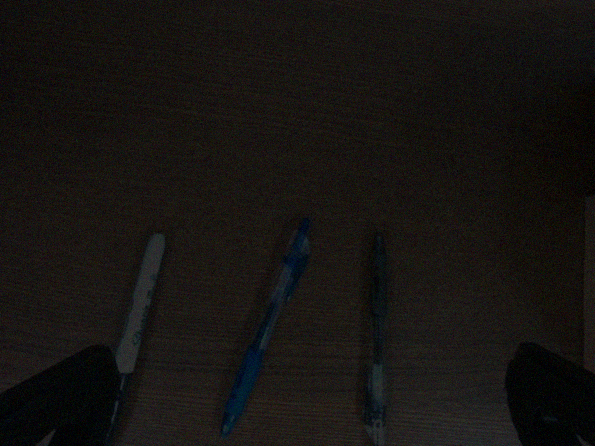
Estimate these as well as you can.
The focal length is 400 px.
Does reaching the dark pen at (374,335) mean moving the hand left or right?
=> right
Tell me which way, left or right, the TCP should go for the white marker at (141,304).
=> left
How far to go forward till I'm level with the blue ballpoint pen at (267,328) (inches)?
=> 5.0
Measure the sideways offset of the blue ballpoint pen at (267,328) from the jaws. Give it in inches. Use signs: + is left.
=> 1.3
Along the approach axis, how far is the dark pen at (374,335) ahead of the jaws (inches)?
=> 5.3
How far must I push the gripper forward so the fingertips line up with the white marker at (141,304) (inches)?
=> 5.1
